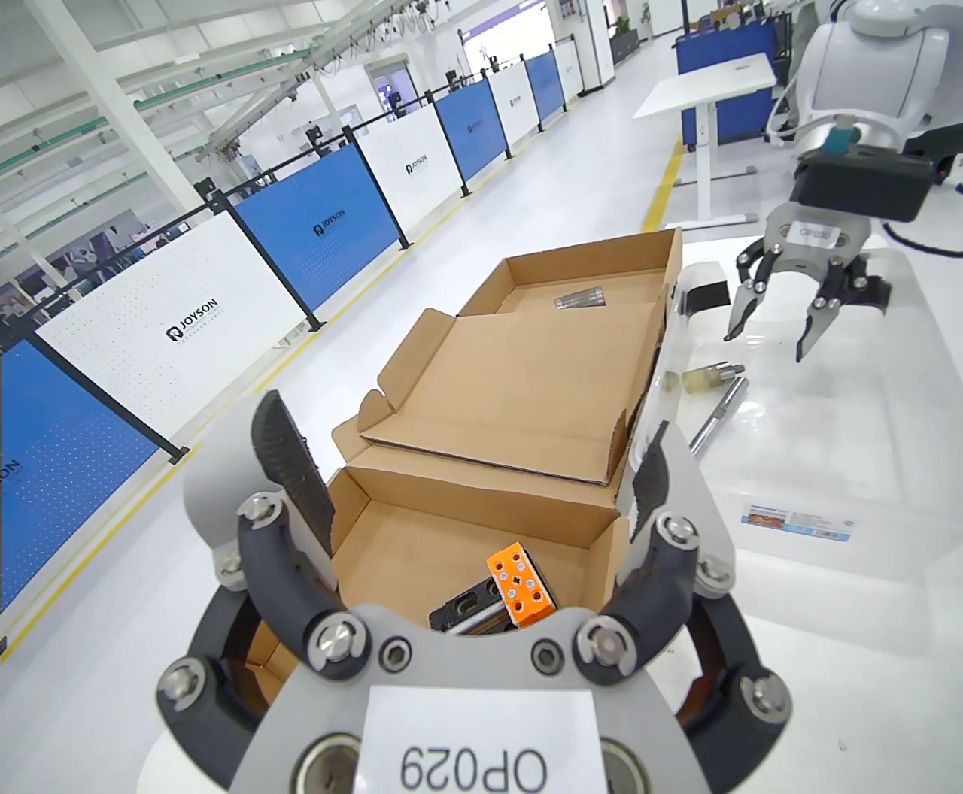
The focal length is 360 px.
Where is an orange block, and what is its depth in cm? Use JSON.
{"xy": [520, 583], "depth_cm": 27.1}
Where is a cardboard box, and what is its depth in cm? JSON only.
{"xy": [481, 422], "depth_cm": 42.9}
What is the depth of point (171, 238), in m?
2.341
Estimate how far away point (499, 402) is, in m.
0.437
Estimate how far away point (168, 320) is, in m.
2.302
